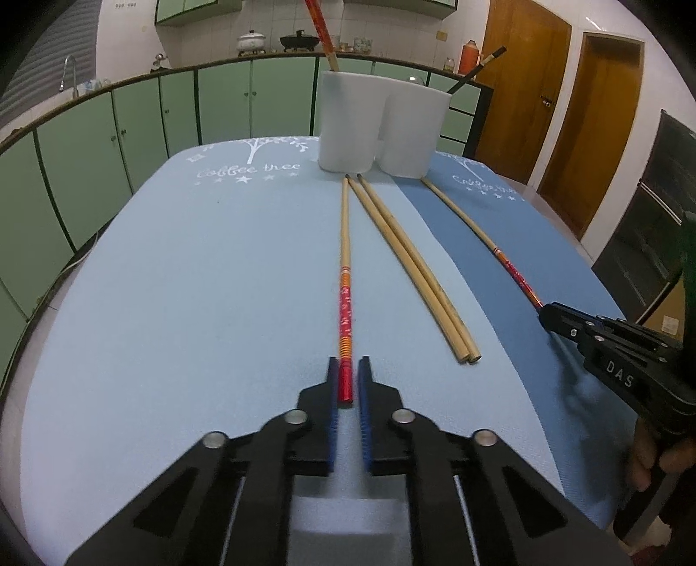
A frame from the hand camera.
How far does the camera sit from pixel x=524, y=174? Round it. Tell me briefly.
Measured from the camera, pixel x=524, y=174 is 210 cm away.
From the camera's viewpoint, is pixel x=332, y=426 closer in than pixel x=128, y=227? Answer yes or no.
yes
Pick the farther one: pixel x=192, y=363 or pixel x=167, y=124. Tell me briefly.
Measured from the camera, the farther of pixel x=192, y=363 and pixel x=167, y=124 is pixel x=167, y=124.
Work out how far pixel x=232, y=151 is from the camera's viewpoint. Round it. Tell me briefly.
Along the camera's viewing axis, pixel x=232, y=151 is 32 cm out.
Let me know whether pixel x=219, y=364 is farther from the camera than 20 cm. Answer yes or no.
no
